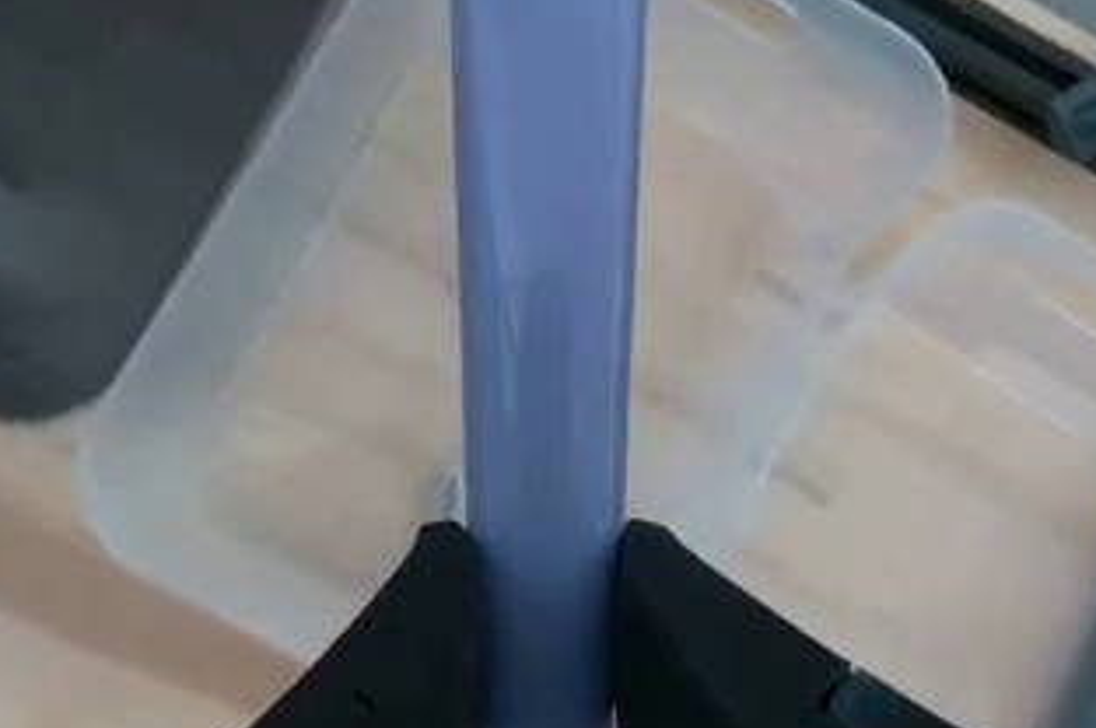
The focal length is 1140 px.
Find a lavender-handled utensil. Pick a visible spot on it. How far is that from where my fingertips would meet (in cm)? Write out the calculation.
Where the fingertips would meet: pixel (565, 568), depth ≈ 10.9 cm
Lavender-handled utensil: pixel (548, 264), depth ≈ 9.6 cm
Ahead = object depth - fingertip depth = 9.6 - 10.9 = -1.3 cm
Right of the fingertips ≈ -0.3 cm
Down from the fingertips ≈ -2.8 cm
Straight-line distance = √(ahead² + right² + down²) = √((-1.3)² + (-0.3)² + (-2.8)²) = 3.1 cm
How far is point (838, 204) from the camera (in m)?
0.344
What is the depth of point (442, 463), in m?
0.329
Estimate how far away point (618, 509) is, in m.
0.101
